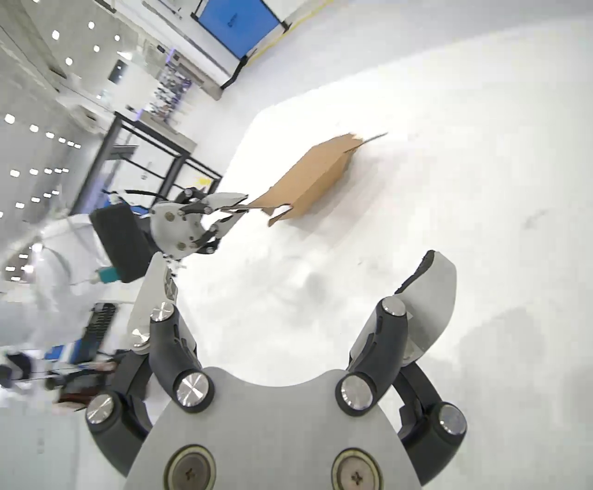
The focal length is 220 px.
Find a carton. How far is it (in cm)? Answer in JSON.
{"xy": [309, 179], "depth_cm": 29.5}
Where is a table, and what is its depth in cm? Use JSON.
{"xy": [464, 194], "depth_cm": 19.8}
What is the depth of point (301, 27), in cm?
257.5
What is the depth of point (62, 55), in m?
3.55
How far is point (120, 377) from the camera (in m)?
0.08
